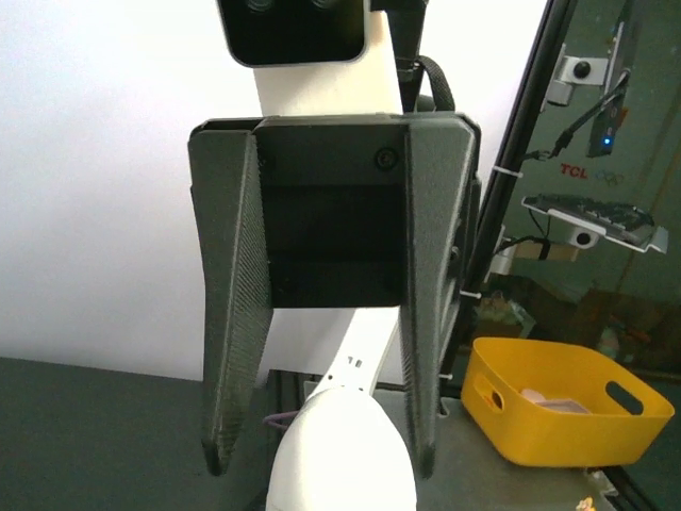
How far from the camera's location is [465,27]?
0.658 m

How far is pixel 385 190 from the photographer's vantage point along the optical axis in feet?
0.474

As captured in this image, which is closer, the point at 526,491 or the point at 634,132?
the point at 526,491

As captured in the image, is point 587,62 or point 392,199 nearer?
point 392,199

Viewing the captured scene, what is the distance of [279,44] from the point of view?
146 millimetres

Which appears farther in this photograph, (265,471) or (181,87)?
(181,87)

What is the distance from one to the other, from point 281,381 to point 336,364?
0.328m

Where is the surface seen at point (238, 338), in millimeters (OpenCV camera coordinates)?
(-26, 21, 116)

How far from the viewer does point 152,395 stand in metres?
0.673

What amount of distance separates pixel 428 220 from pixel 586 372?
3.049ft

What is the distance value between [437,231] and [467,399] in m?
0.759

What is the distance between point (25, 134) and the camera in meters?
0.627

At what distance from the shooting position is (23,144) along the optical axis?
631mm

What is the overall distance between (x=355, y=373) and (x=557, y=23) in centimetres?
56.5

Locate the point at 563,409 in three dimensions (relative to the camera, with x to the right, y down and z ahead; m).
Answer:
(0.414, 0.286, 0.856)

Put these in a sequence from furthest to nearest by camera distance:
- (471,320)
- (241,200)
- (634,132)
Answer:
(634,132)
(471,320)
(241,200)

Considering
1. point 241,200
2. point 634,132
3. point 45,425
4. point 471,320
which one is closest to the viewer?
point 241,200

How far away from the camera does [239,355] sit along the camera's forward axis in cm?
11.6

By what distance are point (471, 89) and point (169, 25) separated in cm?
43.3

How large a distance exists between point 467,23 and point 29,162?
0.647 meters

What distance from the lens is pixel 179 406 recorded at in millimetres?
665

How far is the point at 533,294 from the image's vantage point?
296.2 cm

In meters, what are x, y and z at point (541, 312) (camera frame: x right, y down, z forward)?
(1.301, 0.370, 3.003)
